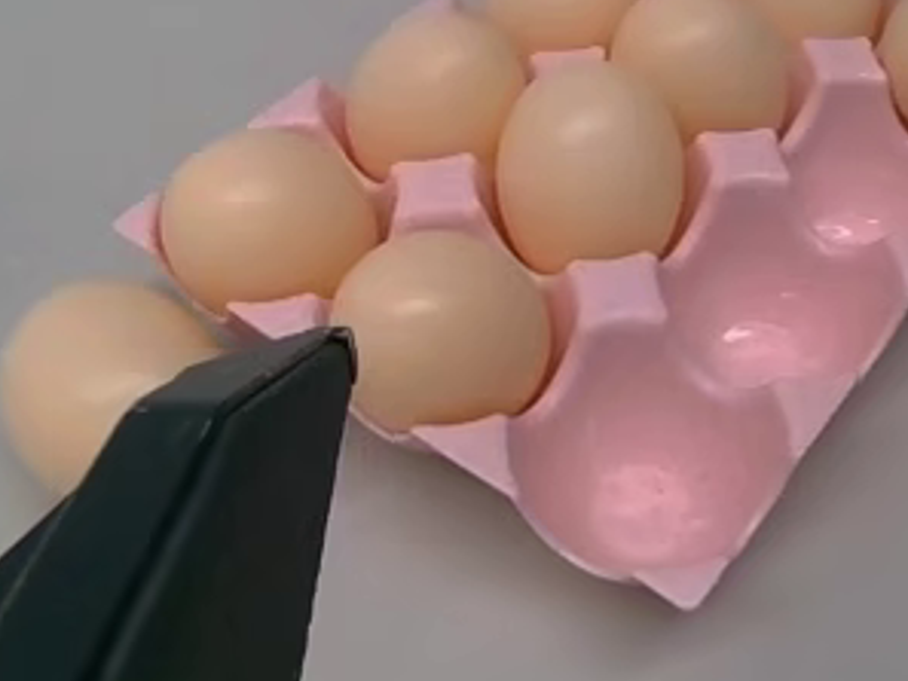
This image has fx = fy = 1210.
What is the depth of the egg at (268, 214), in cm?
22.1
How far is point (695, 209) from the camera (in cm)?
24.8
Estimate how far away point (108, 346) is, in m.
0.20
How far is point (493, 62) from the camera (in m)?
0.25
